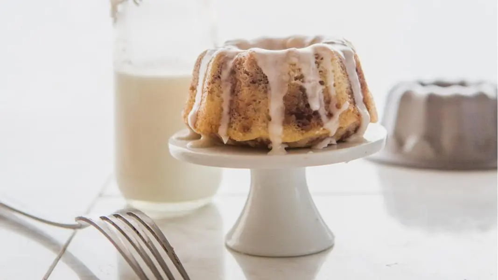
Tell which is farther away: the milk at pixel [151, 147] or the golden brown cake crust at pixel [258, 101].
A: the golden brown cake crust B: the milk
Answer: B
For this image, determine the depth of the white icing glaze at pixel [280, 78].
A: 10.8 cm B: 46.6 cm C: 22.5 cm
Answer: B
camera to the icing drip at pixel [275, 93] distance pls
A: 9.8 cm B: 46.7 cm C: 21.4 cm D: 101.8 cm
Answer: B
